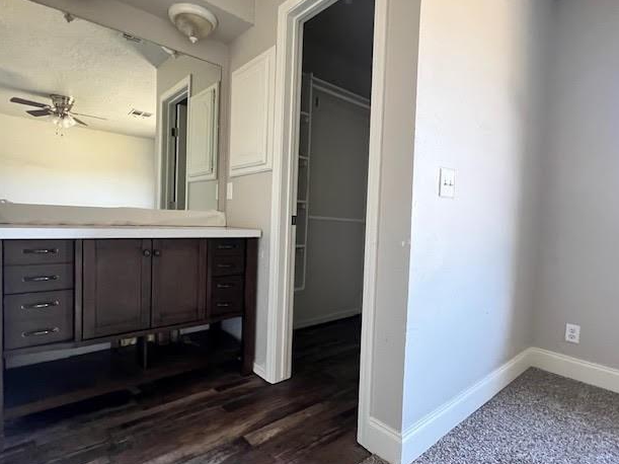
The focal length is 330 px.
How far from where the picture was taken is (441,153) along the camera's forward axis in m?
1.41

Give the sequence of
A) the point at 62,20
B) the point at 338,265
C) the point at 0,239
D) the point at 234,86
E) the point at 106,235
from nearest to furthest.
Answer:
the point at 0,239 → the point at 106,235 → the point at 62,20 → the point at 234,86 → the point at 338,265

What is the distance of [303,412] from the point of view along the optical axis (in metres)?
1.67

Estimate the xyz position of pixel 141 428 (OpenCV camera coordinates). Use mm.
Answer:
(-755, 880, 1488)

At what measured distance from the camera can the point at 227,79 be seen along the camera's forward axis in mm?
2357

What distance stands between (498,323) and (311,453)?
4.18 ft

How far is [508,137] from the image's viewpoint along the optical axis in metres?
1.90

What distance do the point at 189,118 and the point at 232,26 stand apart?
2.10 feet

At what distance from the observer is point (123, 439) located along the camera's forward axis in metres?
1.41

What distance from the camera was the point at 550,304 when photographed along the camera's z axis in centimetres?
230

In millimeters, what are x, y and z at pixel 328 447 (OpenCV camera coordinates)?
(82, 920, 1428)

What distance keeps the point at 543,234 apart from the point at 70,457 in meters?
2.87

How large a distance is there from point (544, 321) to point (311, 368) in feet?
5.36

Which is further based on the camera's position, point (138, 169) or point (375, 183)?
point (138, 169)

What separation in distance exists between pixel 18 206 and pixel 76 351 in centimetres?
91

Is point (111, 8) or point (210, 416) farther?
point (111, 8)

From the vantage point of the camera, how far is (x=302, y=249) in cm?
294

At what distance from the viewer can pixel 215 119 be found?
233cm

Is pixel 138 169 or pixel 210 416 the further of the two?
pixel 138 169

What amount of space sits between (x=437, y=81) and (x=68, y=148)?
1.88 m

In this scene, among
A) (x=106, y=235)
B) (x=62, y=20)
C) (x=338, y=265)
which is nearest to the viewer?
(x=106, y=235)

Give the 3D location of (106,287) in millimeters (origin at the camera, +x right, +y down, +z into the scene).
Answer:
(-933, 254, 1527)

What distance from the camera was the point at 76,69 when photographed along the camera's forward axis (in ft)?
6.01
